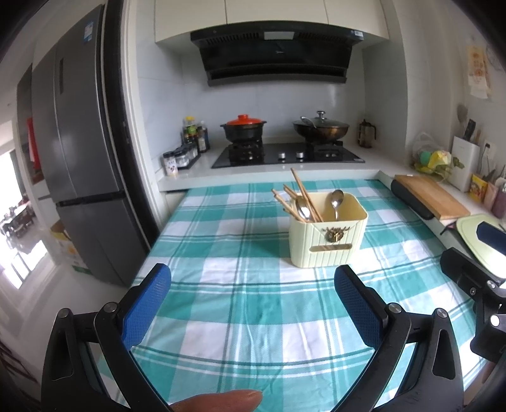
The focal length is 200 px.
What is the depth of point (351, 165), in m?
0.809
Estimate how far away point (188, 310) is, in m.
0.343
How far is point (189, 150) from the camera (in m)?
0.977
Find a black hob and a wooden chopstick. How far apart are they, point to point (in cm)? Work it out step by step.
Black hob: pixel (252, 153), depth ≈ 99.4 cm
Wooden chopstick: pixel (278, 198), depth ≈ 34.8 cm
Difference across the image ≈ 27.5 cm
Depth difference = 99.4 − 34.8 = 64.6 cm
Distance = √(difference across the image² + depth difference²) = √(27.5² + 64.6²) = 70.2 cm
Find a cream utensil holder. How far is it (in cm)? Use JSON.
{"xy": [331, 242], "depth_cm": 37.3}
